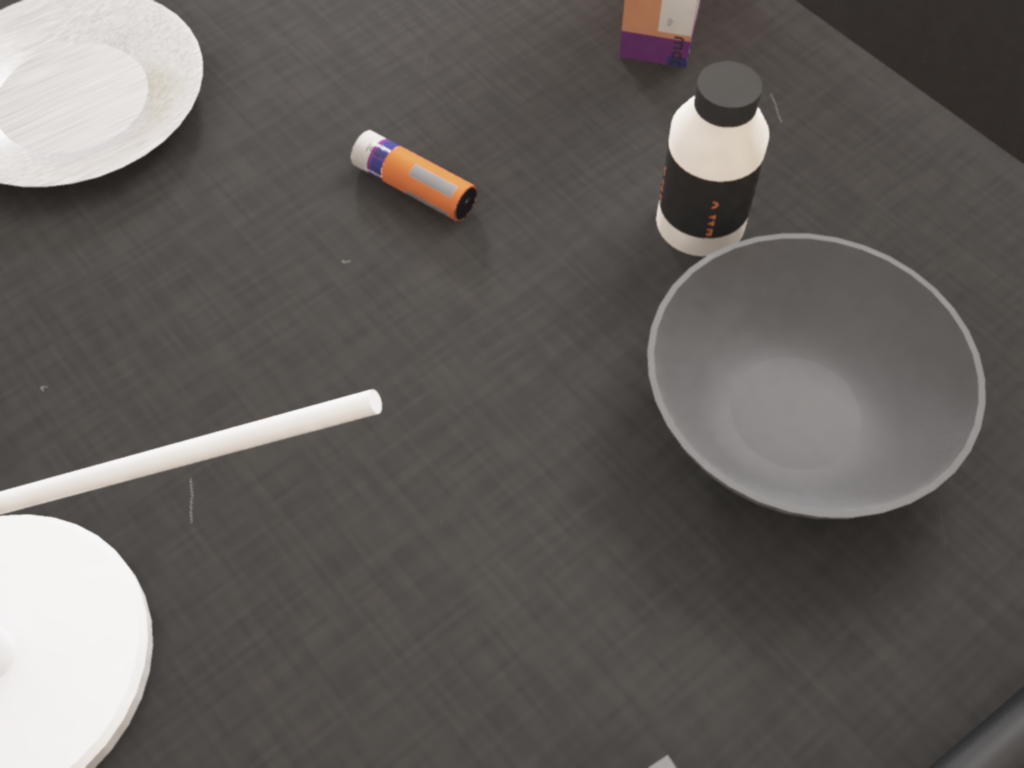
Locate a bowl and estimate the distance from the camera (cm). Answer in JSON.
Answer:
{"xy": [816, 376], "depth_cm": 57.0}

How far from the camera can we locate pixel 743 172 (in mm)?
560

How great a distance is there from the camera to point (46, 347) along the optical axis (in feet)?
1.919

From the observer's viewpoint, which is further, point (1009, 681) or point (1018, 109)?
point (1018, 109)

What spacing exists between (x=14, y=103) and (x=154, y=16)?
96 mm

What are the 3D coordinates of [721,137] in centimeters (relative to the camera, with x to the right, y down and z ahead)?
(9.9, -11.6, 54.7)

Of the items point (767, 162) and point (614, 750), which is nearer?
point (614, 750)

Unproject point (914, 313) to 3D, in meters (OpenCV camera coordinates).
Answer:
(0.192, -0.034, 0.554)

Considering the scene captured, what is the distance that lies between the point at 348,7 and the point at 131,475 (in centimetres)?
45.2

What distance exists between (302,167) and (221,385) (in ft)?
0.472

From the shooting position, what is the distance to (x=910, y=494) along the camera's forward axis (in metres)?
0.492

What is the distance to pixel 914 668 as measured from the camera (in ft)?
1.635

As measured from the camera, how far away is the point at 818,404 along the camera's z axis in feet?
1.842

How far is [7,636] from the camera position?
485 millimetres

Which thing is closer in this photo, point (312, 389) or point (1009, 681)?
point (1009, 681)

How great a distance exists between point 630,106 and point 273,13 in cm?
22.8

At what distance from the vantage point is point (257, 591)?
51.7 centimetres

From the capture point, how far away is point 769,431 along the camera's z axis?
554 mm
